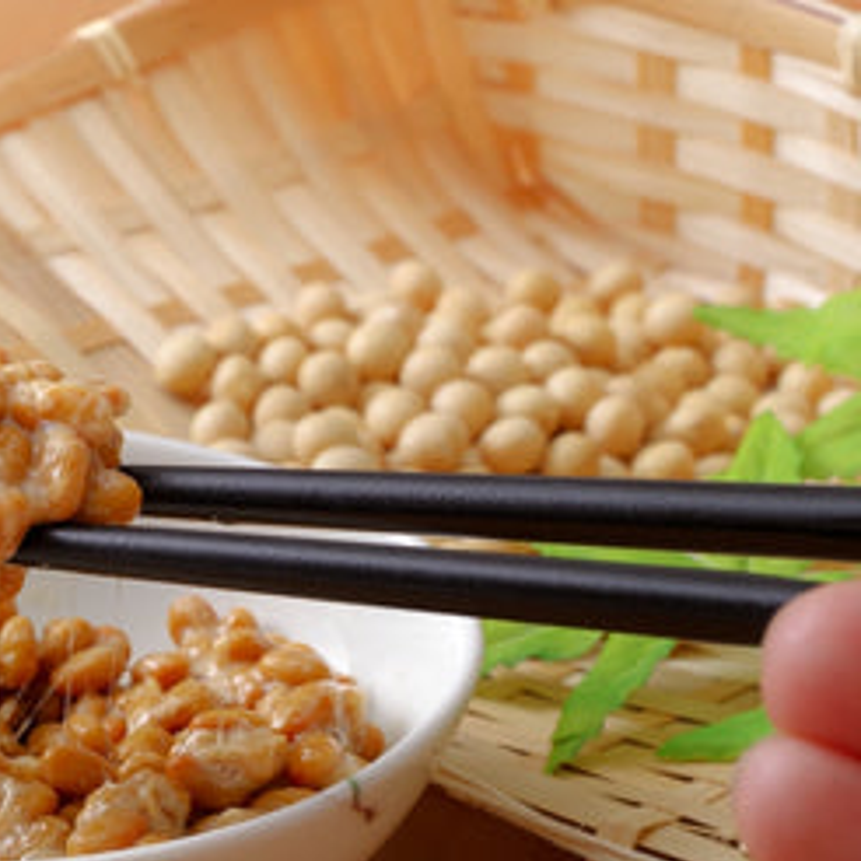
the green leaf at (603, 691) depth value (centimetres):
43
